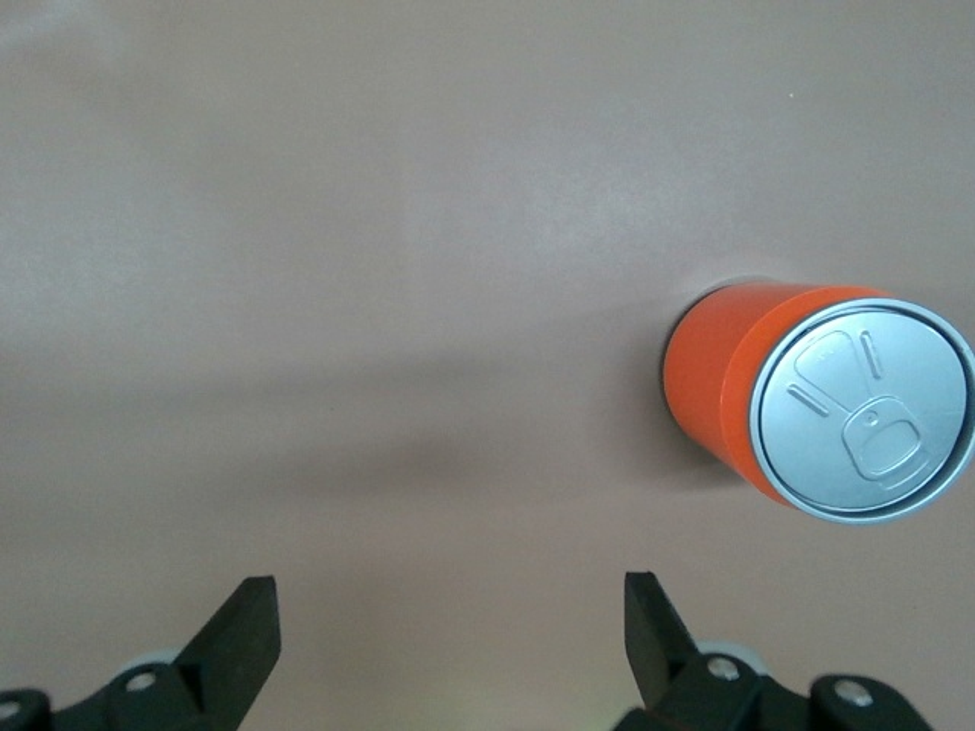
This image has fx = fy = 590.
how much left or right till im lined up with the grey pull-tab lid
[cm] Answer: right by 27.6
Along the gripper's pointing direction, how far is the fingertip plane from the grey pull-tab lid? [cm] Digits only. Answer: 24.9
